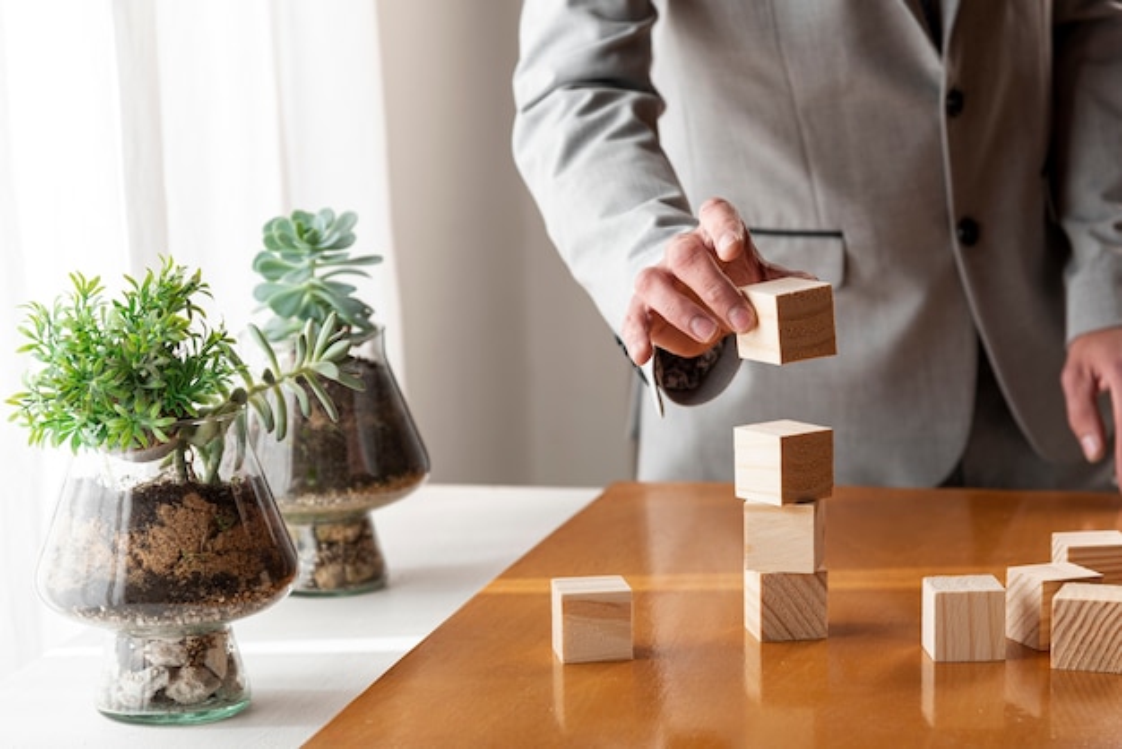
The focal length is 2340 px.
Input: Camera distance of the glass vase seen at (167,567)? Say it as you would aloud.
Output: Four feet.
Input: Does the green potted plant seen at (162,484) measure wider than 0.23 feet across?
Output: Yes.
